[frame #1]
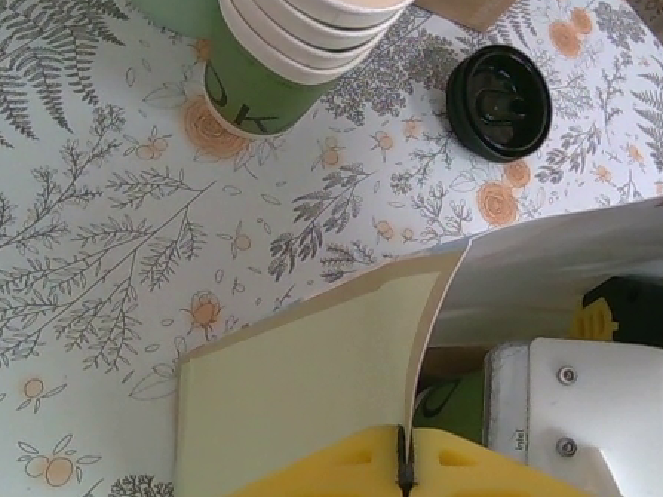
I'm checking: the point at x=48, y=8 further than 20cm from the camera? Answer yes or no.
Yes.

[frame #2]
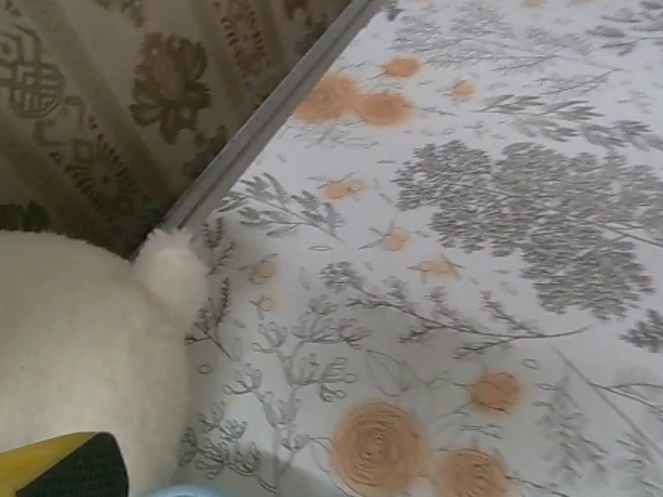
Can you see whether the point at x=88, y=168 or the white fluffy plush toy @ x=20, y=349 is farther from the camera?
The point at x=88, y=168.

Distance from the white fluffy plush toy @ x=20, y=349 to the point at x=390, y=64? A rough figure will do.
28cm.

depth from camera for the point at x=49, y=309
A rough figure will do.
20cm.

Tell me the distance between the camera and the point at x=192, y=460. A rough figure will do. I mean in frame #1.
28cm.

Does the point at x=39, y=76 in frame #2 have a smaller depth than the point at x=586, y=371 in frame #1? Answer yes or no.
No.

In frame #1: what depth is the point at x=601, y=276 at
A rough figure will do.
21cm.

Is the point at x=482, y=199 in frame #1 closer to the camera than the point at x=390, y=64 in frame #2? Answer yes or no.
No.

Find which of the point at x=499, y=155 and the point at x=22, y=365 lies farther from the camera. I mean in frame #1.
The point at x=499, y=155.

